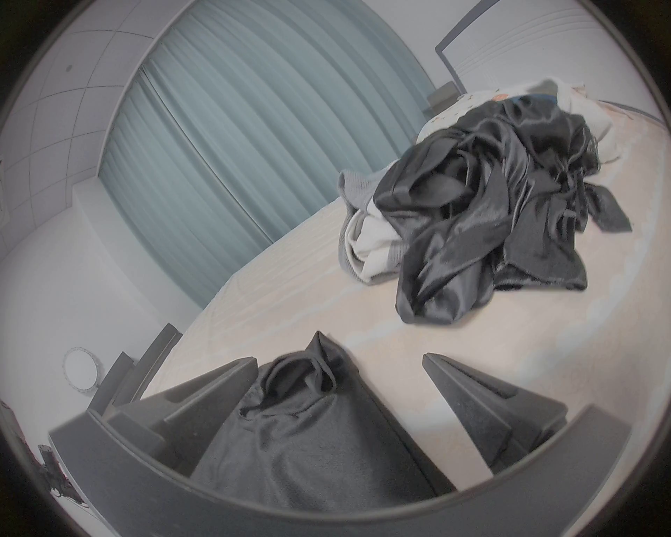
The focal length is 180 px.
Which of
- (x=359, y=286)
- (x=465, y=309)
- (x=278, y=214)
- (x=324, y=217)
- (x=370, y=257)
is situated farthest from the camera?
(x=278, y=214)

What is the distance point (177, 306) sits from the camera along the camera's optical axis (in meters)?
1.83

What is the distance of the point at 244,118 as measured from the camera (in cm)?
100.2

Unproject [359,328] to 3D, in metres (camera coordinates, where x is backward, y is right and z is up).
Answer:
(-0.164, 0.023, -0.056)

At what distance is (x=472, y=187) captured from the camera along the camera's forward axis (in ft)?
0.38

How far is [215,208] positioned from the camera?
4.557ft

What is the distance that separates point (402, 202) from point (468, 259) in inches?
2.40

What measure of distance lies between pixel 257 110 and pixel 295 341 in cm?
152.3

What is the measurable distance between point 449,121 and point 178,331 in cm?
294.2

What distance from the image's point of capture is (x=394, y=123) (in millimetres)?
1009

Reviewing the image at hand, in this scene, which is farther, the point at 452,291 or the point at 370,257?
the point at 370,257

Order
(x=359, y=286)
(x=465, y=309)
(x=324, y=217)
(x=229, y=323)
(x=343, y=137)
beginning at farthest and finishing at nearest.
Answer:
1. (x=343, y=137)
2. (x=324, y=217)
3. (x=229, y=323)
4. (x=359, y=286)
5. (x=465, y=309)

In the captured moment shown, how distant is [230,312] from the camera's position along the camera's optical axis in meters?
0.52

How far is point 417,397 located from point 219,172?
5.699ft

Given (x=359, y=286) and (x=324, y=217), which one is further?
(x=324, y=217)

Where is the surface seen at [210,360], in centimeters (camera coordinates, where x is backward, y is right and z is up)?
(-32.2, -27.5, -20.3)

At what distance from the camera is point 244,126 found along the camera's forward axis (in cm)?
103.5

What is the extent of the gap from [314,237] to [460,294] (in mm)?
487

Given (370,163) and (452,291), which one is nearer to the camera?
(452,291)

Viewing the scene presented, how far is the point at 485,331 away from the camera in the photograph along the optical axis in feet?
0.30

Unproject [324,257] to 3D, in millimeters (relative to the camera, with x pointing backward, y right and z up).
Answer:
(-366, -22, 21)

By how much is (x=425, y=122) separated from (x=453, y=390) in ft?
5.08

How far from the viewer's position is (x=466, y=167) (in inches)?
4.66
